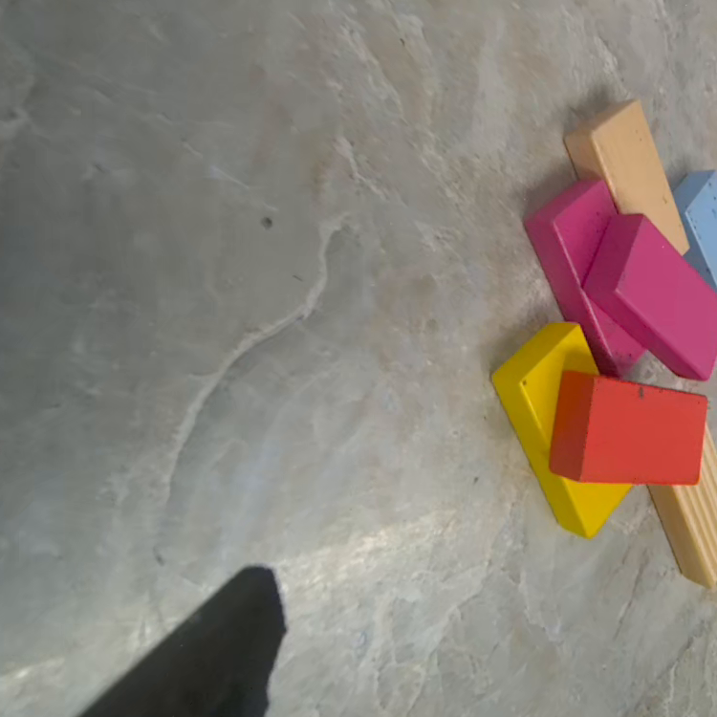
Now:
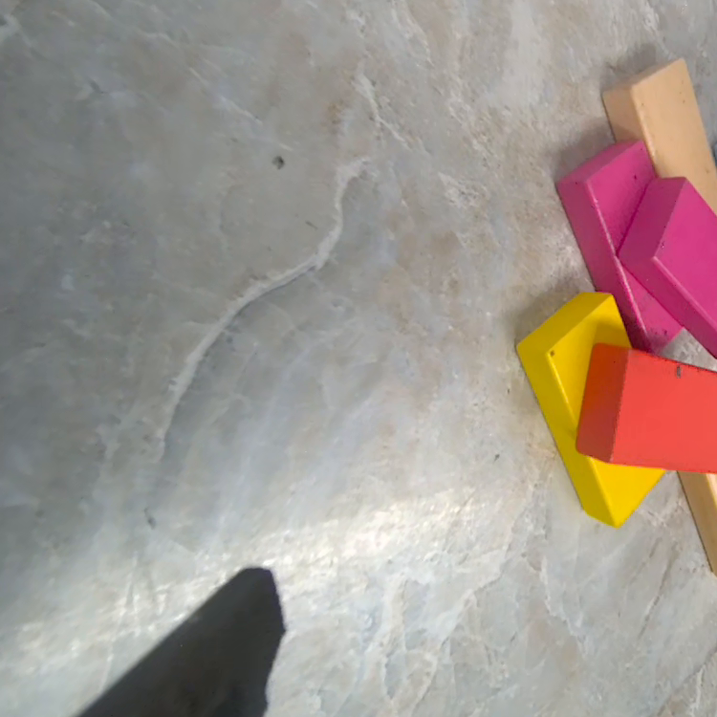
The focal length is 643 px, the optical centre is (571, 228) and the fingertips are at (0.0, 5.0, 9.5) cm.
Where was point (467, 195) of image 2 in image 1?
[441, 239]
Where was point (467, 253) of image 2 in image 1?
[442, 293]
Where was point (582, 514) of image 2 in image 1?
[557, 528]
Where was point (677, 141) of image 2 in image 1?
[635, 178]
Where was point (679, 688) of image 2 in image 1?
[653, 685]
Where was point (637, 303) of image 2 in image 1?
[602, 330]
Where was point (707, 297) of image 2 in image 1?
[667, 322]
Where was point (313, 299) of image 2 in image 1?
[301, 346]
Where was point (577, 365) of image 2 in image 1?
[548, 392]
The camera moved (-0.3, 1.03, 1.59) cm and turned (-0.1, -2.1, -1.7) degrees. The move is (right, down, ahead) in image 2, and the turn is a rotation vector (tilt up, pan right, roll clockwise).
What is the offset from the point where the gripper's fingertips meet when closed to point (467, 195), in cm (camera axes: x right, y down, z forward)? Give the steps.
Match in image 1: (441, 239)
Lens distortion: small, but non-square pixels can throw off triangulation
Estimated depth ~ 17.8 cm
Right of the camera = (x - centre x) * depth / focal length = (467 - 571) * 17.8 / 643 = -2.9 cm
Down from the camera = (y - centre y) * depth / focal length = (195 - 228) * 17.8 / 643 = -0.9 cm
Offset = (right, down, depth) - fingertips = (-2.9, -0.9, 17.8) - (0.0, 5.0, 9.5) = (-2.9, -5.9, 8.3) cm
If I closed now, would that point be between the fingertips? no
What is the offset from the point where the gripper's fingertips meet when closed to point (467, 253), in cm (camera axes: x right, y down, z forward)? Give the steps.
Match in image 1: (442, 293)
Lens distortion: small, but non-square pixels can throw off triangulation
Estimated depth ~ 17.8 cm
Right of the camera = (x - centre x) * depth / focal length = (467 - 571) * 17.8 / 643 = -2.9 cm
Down from the camera = (y - centre y) * depth / focal length = (253 - 228) * 17.8 / 643 = 0.7 cm
Offset = (right, down, depth) - fingertips = (-2.9, 0.7, 17.8) - (0.0, 5.0, 9.5) = (-2.9, -4.3, 8.3) cm
If I closed now, would that point be between the fingertips? no
